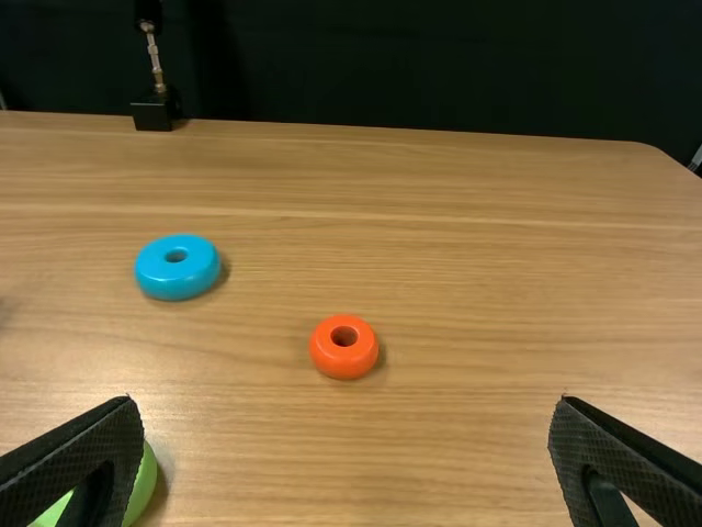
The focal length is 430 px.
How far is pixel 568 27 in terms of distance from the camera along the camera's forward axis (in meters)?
0.612

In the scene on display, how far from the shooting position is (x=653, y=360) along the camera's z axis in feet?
0.961

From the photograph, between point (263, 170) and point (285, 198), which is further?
point (263, 170)

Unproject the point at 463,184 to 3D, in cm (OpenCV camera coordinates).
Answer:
(13.4, -9.0, 47.9)

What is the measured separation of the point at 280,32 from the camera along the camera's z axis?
25.08 inches

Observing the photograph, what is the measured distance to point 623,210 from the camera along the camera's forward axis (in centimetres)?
45.6

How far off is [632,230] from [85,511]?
19.32 inches

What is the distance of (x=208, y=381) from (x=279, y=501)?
8.5 centimetres

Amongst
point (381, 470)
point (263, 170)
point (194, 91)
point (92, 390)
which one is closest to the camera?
point (381, 470)

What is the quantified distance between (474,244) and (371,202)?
11.2 cm

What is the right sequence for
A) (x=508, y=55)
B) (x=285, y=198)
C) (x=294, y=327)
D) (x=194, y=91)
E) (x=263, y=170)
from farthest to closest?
(x=194, y=91), (x=508, y=55), (x=263, y=170), (x=285, y=198), (x=294, y=327)

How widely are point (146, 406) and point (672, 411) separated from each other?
31.9 cm

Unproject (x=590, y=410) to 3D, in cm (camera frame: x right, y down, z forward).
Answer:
(4.8, 2.8, 8.2)

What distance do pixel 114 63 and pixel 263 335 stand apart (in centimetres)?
61.5

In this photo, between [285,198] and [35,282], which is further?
[285,198]

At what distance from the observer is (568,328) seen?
312 millimetres

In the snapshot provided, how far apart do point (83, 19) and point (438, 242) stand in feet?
2.112

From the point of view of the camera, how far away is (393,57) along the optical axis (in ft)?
2.132

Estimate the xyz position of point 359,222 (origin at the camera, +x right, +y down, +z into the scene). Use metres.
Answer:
(0.015, -0.041, 0.408)

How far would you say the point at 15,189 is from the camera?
1.378 feet

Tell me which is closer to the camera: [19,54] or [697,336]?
[697,336]

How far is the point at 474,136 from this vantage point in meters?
0.591

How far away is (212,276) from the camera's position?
1.050 ft
